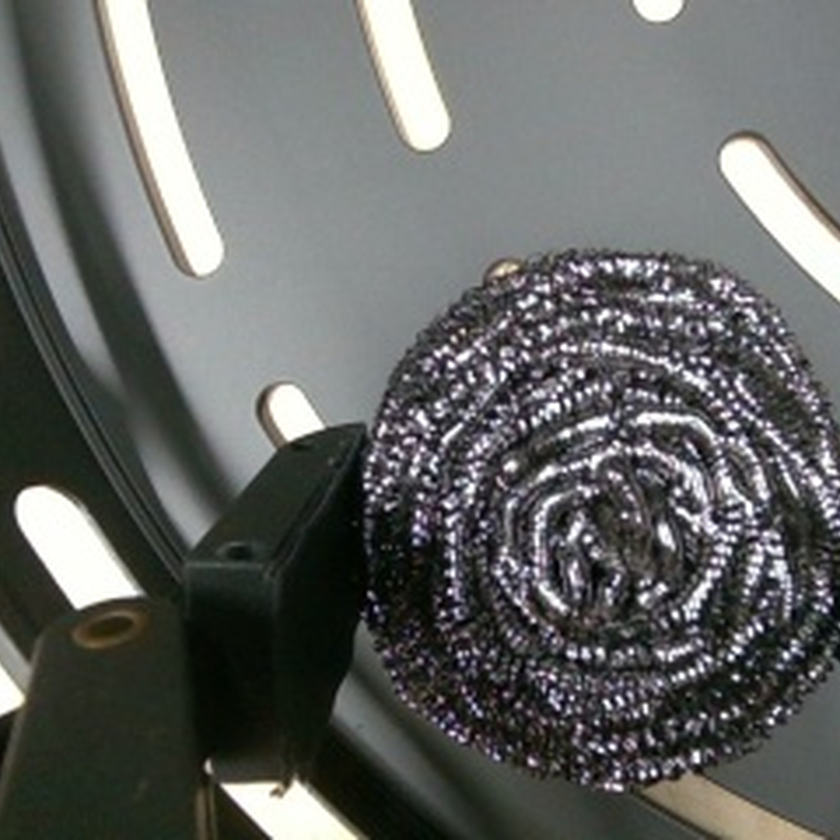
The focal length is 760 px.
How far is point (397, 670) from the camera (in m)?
0.075
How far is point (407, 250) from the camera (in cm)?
11.7
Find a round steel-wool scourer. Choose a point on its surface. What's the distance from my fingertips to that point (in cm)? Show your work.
Where the fingertips would meet: at (569, 478), depth ~ 11.2 cm
Round steel-wool scourer: at (610, 523), depth ~ 6.8 cm
Ahead = object depth - fingertip depth = 6.8 - 11.2 = -4.4 cm
Right of the fingertips ~ 0.0 cm
Down from the fingertips ~ 0.1 cm
Total distance = sqrt(ahead**2 + right**2 + down**2) = sqrt((-4.4)**2 + 0.0**2 + 0.1**2) = 4.4 cm
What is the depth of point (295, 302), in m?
0.119
